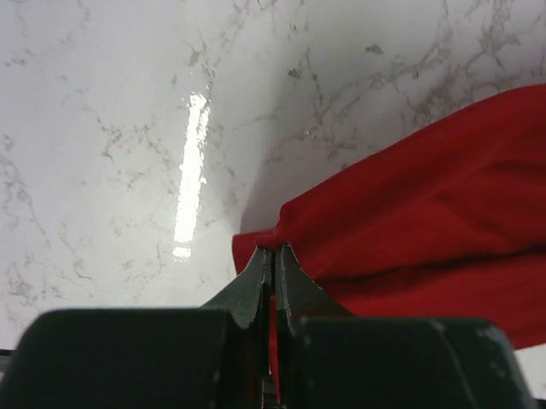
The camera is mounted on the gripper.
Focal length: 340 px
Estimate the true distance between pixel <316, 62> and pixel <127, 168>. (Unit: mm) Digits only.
165

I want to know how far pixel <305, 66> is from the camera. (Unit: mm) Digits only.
246

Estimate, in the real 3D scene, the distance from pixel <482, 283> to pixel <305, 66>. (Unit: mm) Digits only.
229

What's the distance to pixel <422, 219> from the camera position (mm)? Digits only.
252

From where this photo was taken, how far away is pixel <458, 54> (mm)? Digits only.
252

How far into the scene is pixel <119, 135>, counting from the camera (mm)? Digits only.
251

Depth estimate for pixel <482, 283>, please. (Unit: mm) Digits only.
280

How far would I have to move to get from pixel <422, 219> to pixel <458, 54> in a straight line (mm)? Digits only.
129

